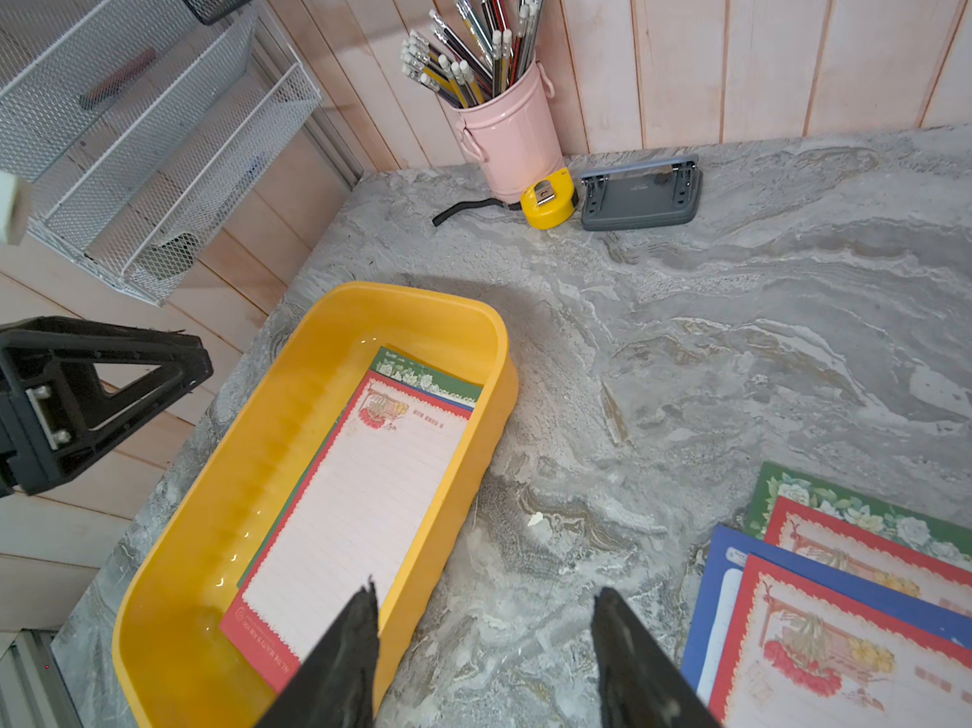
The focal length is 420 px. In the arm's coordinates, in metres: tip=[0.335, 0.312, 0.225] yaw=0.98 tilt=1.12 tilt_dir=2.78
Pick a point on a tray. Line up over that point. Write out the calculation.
Tray: at (197, 692)
Where the gripper would land: (636, 661)
Error right in the picture ≈ -0.316 m
Error up in the picture ≈ -0.017 m
Picture right, in the arm's axes = (cos(yaw), sin(yaw)) = (cos(0.98), sin(0.98)) = (0.557, 0.830)
Picture up, in the arm's axes = (-sin(yaw), cos(yaw)) = (-0.830, 0.557)
Move = error right · picture right + error up · picture up = -0.316 · (0.557, 0.830) + (-0.017) · (-0.830, 0.557) = (-0.162, -0.272) m
Goal = tip + move = (0.335, 0.312) + (-0.162, -0.272) = (0.173, 0.040) m
Length of the move = √((-0.162)² + (-0.272)²) = 0.317 m
Lined up before the move (within 0.02 m)? 0.317 ≥ 0.02, so no
